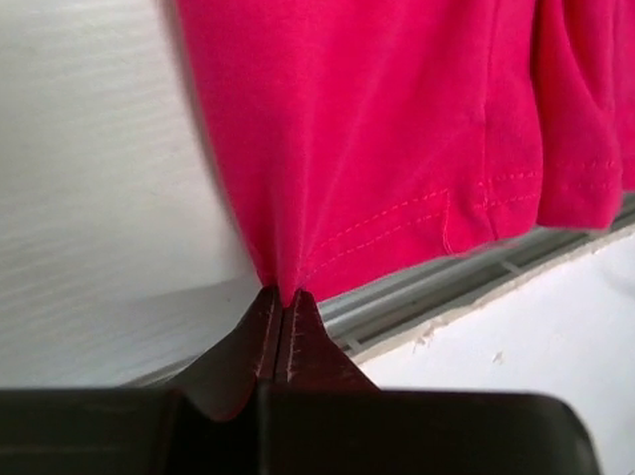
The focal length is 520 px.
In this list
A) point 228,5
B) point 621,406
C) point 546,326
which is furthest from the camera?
point 621,406

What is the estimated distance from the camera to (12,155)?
0.100 metres

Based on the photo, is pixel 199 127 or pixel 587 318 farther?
pixel 587 318

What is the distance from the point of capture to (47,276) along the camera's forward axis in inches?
4.57

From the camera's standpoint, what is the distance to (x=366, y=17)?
0.125 metres

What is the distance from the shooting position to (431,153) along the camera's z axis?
0.157 meters

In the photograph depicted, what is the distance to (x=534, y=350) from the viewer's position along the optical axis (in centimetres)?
28.4

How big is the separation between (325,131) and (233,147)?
0.025 meters

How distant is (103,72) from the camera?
0.101m

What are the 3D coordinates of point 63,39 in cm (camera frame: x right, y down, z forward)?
(-4.7, -3.6, 9.4)

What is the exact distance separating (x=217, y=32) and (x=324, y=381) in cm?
7.3

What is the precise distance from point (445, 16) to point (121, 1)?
0.273ft

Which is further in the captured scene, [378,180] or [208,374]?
[378,180]

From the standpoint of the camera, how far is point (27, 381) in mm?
127

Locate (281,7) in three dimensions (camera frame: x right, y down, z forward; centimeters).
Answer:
(-0.8, -4.9, 11.0)

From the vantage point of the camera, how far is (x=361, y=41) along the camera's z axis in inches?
5.01

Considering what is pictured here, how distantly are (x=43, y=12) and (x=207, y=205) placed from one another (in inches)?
2.14

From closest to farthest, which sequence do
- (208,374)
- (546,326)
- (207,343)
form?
(208,374), (207,343), (546,326)

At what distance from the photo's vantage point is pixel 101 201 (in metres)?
0.114

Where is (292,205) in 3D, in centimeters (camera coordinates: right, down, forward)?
(-0.7, -0.8, 13.5)

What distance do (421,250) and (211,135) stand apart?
85mm

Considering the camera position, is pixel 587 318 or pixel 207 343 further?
pixel 587 318

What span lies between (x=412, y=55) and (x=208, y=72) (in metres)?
0.058
